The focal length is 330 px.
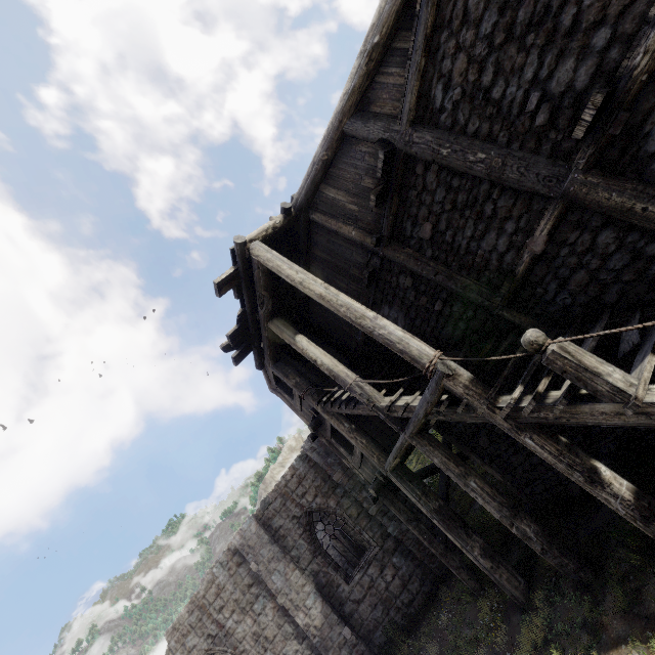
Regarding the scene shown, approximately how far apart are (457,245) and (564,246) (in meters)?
1.79

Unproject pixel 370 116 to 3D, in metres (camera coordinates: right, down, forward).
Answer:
(0.84, -4.09, 6.34)

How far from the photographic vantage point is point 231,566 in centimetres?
1460

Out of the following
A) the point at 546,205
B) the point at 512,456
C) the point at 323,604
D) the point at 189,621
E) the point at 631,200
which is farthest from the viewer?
the point at 189,621

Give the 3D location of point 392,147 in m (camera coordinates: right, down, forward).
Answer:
(1.23, -3.39, 6.19)

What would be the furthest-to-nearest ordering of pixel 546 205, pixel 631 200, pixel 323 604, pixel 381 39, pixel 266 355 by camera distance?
1. pixel 323 604
2. pixel 266 355
3. pixel 381 39
4. pixel 546 205
5. pixel 631 200

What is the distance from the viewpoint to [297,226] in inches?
379

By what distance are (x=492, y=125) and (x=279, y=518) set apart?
1605 centimetres

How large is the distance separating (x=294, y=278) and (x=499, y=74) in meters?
4.78

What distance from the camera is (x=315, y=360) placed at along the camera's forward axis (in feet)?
27.8

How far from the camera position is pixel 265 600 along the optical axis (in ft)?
45.2

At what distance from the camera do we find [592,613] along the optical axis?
202 inches

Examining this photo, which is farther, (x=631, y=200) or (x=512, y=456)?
(x=512, y=456)

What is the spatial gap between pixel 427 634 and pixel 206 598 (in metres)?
9.44

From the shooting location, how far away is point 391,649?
12.2m

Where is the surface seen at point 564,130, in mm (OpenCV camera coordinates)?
(3224, -2681, 4457)

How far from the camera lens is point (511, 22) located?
4.29 meters

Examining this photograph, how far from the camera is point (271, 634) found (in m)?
13.3

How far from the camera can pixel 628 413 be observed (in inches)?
140

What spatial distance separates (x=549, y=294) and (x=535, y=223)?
4.24 ft

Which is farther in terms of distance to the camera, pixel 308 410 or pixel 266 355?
pixel 308 410

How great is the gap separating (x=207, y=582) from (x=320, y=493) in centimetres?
634

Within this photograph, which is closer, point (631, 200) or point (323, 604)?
point (631, 200)
